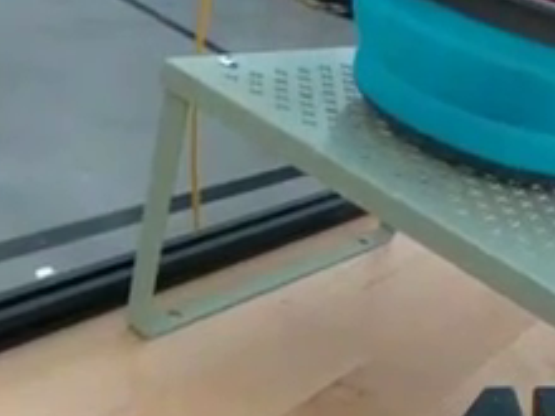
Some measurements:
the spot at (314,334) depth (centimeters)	47.6
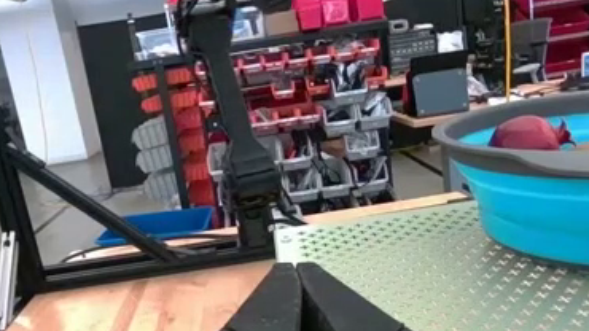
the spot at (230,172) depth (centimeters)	76.9
